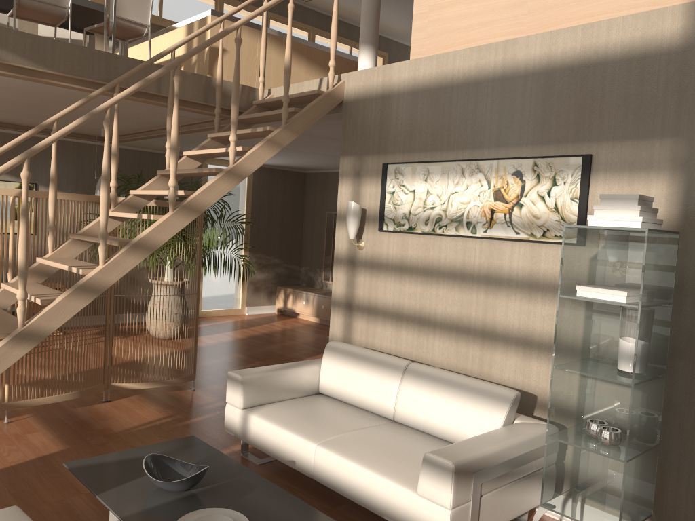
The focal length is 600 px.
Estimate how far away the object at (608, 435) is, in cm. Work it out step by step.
Endpoints: (597, 435), (622, 435)
Real span ≈ 10.7 cm
Span in the image = 622 − 597 = 25 px
Depth = focal length × real span / span in the image = 600 × 10.7 / 25 = 256.8 cm
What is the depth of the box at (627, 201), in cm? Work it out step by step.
Endpoints: (593, 206), (652, 206)
Real span ≈ 25.9 cm
Span in the image = 652 − 593 = 59 px
Depth = focal length × real span / span in the image = 600 × 25.9 / 59 = 263.4 cm
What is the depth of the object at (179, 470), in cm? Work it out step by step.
Endpoints: (142, 462), (202, 478)
Real span ≈ 28.2 cm
Span in the image = √((202 − 142)² + (478 − 462)²) = 62 px
Depth = focal length × real span / span in the image = 600 × 28.2 / 62 = 272.9 cm
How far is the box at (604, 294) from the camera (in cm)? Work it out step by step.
Endpoints: (576, 290), (639, 296)
Real span ≈ 28.3 cm
Span in the image = √((639 − 576)² + (296 − 290)²) = 63 px
Depth = focal length × real span / span in the image = 600 × 28.3 / 63 = 269.5 cm
